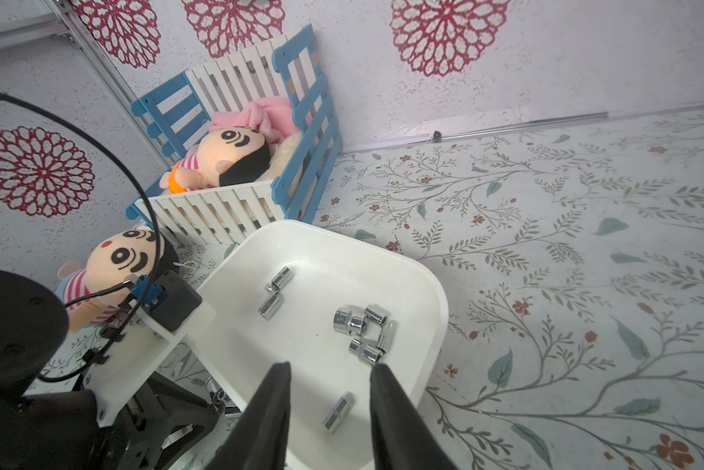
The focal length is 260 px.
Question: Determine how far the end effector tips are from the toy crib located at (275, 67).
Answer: 36.8 centimeters

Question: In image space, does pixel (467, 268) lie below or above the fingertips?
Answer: above

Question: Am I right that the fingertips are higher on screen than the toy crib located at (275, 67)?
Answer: no

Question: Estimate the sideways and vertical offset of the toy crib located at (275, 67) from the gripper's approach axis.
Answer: left: 7.4 centimeters; up: 11.3 centimeters

